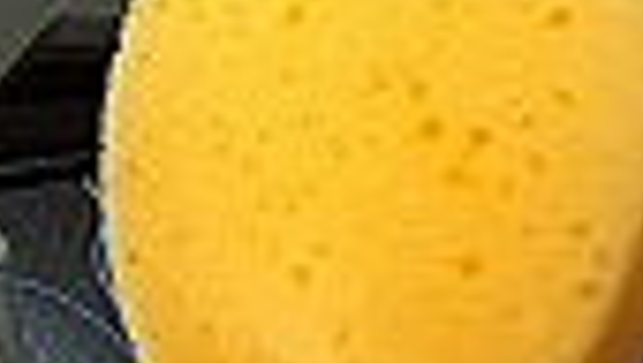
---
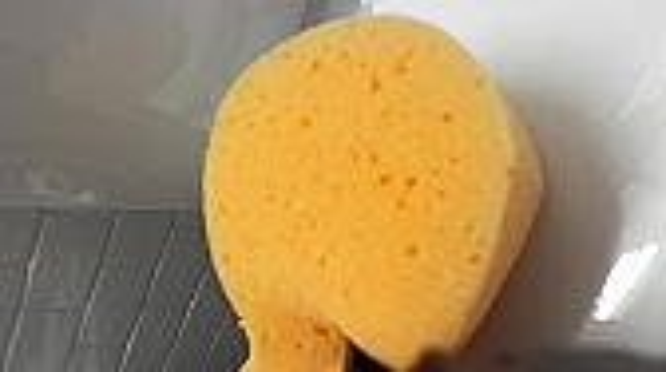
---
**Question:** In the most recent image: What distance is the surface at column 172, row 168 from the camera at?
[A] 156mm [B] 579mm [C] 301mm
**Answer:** C

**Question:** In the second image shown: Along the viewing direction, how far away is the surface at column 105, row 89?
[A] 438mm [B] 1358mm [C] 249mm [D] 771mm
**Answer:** C

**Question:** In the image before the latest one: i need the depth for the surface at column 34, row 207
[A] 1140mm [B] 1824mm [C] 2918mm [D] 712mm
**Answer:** A

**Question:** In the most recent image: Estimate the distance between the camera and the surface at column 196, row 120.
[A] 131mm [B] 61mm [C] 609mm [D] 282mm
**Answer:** D

